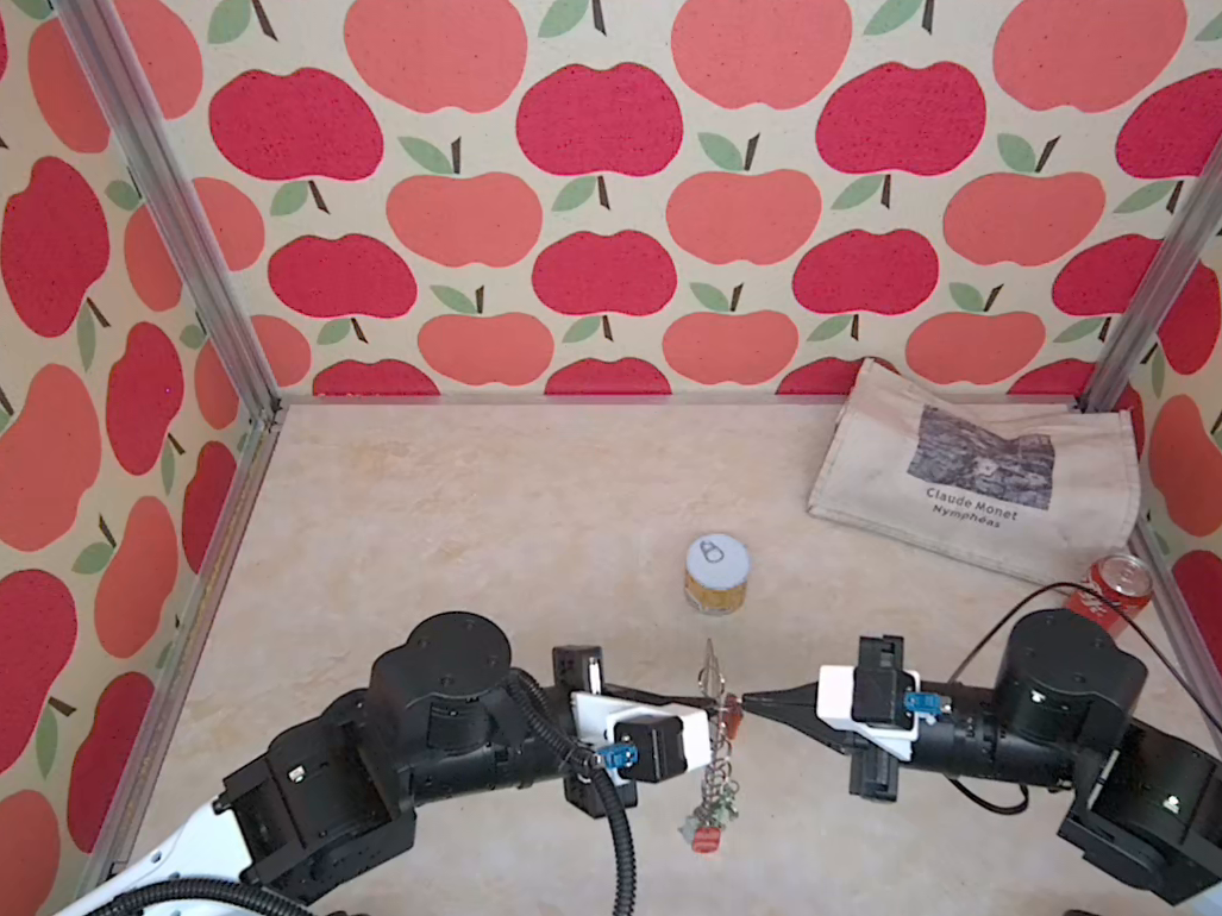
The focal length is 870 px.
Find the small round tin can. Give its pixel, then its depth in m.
(718, 566), 0.995 m
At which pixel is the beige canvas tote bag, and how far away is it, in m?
(1040, 490), 1.019 m
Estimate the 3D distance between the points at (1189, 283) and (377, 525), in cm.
106.3
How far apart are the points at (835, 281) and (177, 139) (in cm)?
80.8
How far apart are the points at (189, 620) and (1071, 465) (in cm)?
109.4
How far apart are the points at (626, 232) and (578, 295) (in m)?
0.114
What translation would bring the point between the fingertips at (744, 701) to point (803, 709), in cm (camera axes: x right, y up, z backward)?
3.4, 0.3, 3.2
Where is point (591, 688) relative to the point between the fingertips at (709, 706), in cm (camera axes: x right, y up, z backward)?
-7.7, 2.7, 6.2
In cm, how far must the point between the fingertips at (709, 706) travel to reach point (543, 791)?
12.8
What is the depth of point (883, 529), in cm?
108.3
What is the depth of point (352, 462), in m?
1.174
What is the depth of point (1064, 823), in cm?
50.9
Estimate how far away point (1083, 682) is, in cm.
46.5
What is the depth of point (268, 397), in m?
1.264
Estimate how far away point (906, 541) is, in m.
1.076
